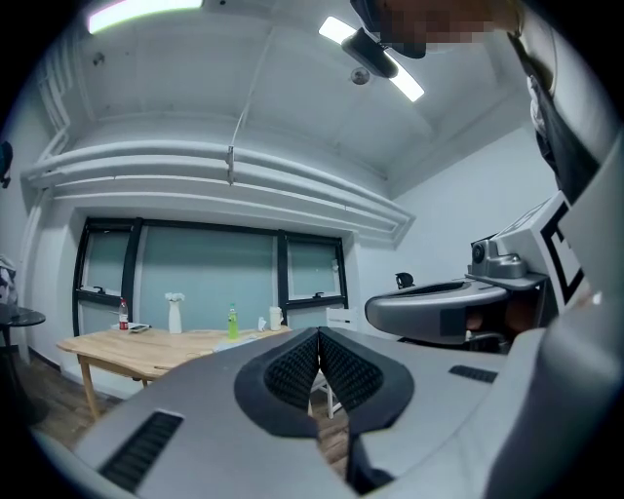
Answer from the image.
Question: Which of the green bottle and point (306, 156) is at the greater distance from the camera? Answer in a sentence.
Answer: Of the green bottle and point (306, 156), the more distant from the viewpoint is point (306, 156).

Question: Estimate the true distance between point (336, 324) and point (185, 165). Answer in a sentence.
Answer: Point (336, 324) and point (185, 165) sit about 1.96 meters from each other.

